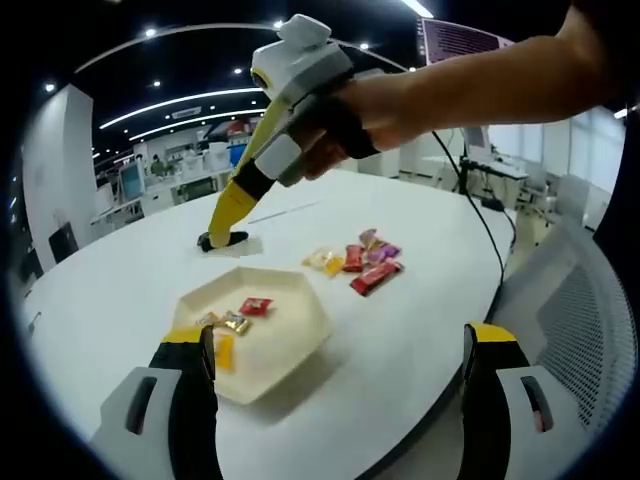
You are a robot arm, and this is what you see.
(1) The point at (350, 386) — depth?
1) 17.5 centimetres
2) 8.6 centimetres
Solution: 1
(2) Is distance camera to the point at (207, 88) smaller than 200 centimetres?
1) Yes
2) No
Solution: 2
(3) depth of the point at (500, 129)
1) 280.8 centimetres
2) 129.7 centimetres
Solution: 1
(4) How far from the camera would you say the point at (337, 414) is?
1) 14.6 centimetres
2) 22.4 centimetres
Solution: 1
